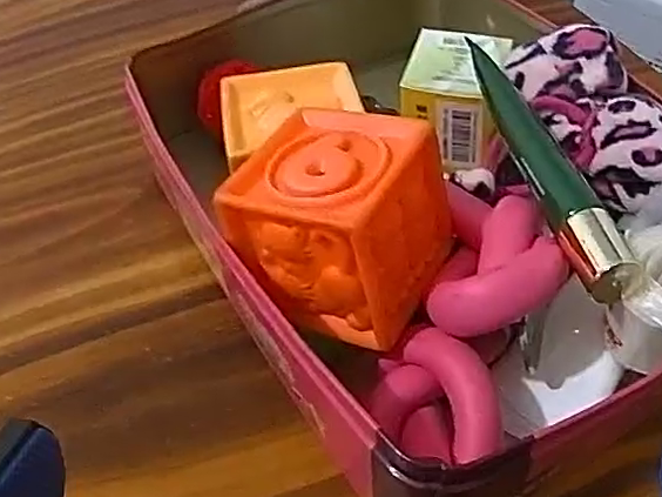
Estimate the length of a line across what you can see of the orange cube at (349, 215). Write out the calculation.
Real size ≈ 7.3 cm
Edge pixels: (246, 157), (441, 268)
Apparent size = √((441 - 246)² + (268 - 157)²) = 224 px
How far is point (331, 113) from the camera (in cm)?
24.0
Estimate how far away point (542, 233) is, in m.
0.225
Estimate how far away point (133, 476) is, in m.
0.231
